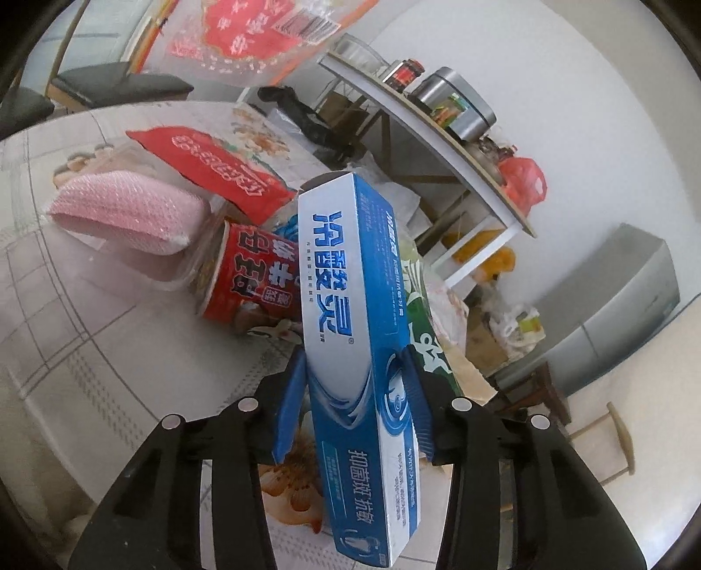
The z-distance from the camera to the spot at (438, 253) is 61.7 inches.
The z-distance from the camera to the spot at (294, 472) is 4.9 inches.
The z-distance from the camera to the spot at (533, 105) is 53.1 inches.
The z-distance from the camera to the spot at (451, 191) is 65.4 inches.
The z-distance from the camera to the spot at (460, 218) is 73.6 inches.
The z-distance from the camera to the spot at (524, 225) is 25.2 inches.
